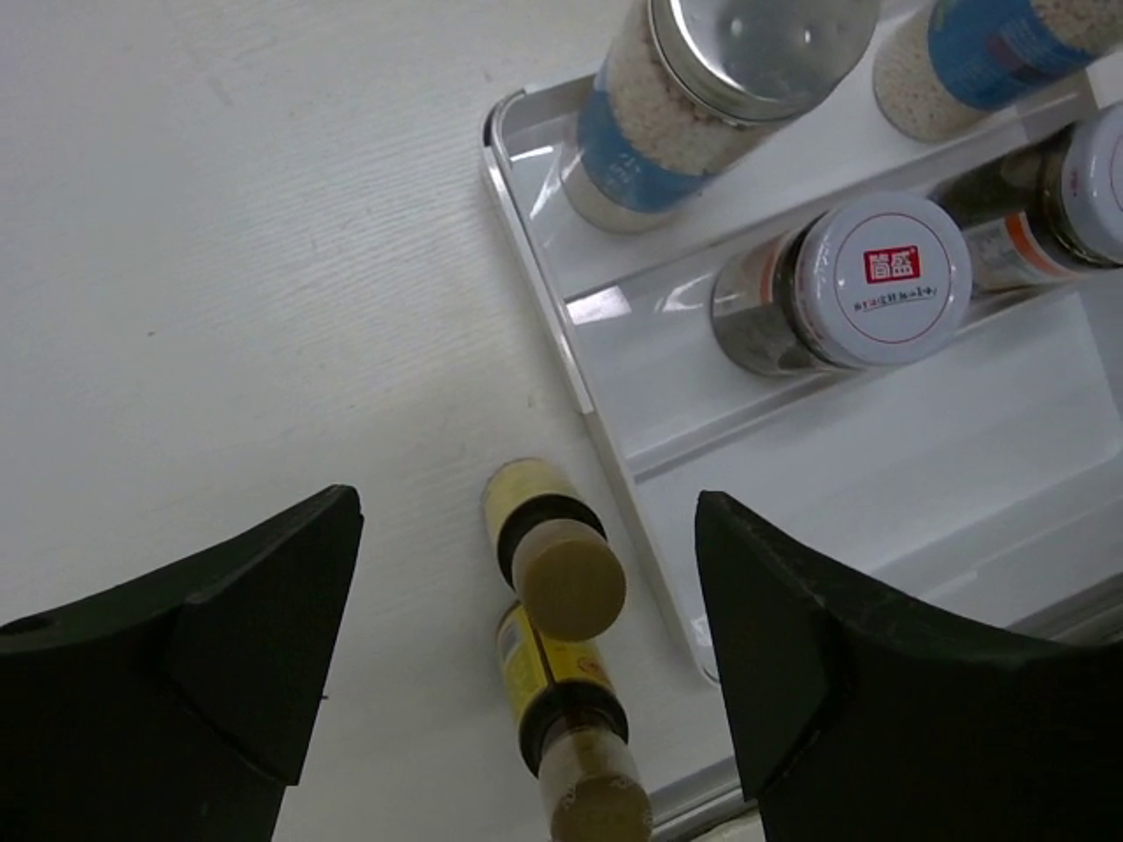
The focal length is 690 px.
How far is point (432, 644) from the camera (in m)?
0.326
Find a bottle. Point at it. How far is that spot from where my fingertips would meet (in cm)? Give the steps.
Where the fingertips would meet: at (523, 505), depth: about 14.9 cm
Bottle: at (864, 288), depth: about 23.4 cm
Ahead = object depth - fingertip depth = 23.4 - 14.9 = 8.5 cm
Right of the fingertips: about 11.3 cm
Down from the fingertips: about -6.4 cm
Distance = sqrt(ahead^2 + right^2 + down^2) = sqrt(8.5^2 + 11.3^2 + (-6.4)^2) = 15.5 cm
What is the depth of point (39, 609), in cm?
30.5
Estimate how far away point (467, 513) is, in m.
0.325
